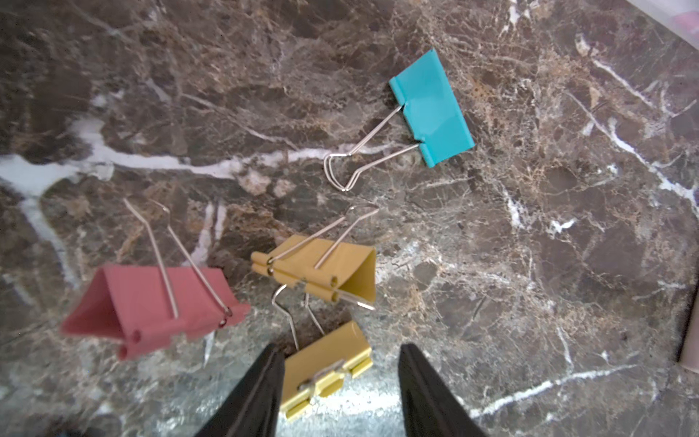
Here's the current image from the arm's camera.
Operator: How much approach distance remains between the fingertips and the teal clip near column 421, row 87? Give it in inches. Round it. Digits only.
Robot: 3
Operator: I want to point straight at the teal clip near column 421, row 87. In my camera view, up or down?
Robot: up
Operator: The yellow clip near column 316, row 369 is the target. How far do I shift sideways and vertically to align? Give it in inches. Round it. Digits only. Count left and down as positive.
Robot: (+0, +1)
Operator: Quick one: is the teal clip near column 421, row 87 leftward of the tool tip?
Robot: No
